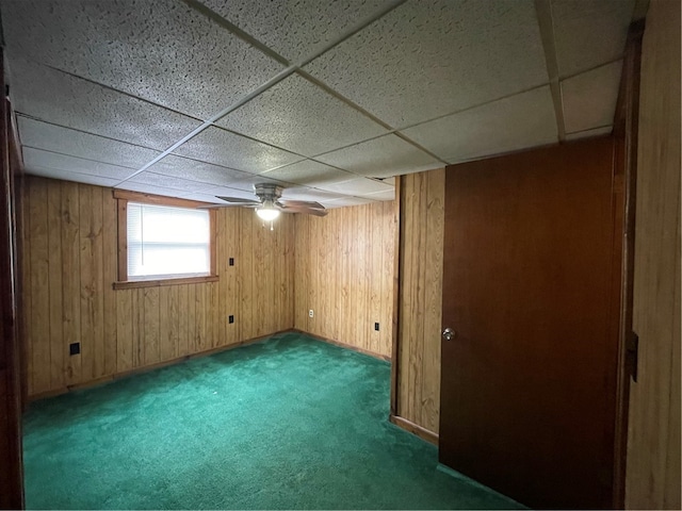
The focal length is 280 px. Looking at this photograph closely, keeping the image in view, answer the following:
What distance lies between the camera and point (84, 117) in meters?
1.32

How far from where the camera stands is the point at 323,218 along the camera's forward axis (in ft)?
15.1

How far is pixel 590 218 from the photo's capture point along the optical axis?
4.88ft

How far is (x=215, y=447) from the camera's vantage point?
2094 mm

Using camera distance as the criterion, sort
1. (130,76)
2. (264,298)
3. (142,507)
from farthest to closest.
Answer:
(264,298)
(142,507)
(130,76)

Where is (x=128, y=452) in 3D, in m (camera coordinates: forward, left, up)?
(2.02, 1.54, -1.43)

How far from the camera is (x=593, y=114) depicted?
4.12 ft

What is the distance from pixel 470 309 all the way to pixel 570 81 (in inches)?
51.1

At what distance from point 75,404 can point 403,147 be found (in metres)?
3.64

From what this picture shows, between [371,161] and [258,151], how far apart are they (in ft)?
2.52

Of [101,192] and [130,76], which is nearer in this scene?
[130,76]

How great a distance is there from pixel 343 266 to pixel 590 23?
3765 millimetres

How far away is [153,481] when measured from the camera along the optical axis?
69.9 inches

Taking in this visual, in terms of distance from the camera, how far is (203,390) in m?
2.94

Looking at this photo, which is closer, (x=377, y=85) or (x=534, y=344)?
(x=377, y=85)

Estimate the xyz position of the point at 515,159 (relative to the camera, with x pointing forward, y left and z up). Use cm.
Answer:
(169, -105, 58)

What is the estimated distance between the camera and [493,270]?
1.76 metres

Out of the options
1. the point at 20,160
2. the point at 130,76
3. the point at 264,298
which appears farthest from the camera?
the point at 264,298

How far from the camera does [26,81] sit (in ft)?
3.37

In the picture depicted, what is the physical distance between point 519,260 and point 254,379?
2.91 metres

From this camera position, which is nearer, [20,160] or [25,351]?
[20,160]

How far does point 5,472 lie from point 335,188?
271 cm

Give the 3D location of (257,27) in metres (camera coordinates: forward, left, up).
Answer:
(0.77, 0.23, 0.63)
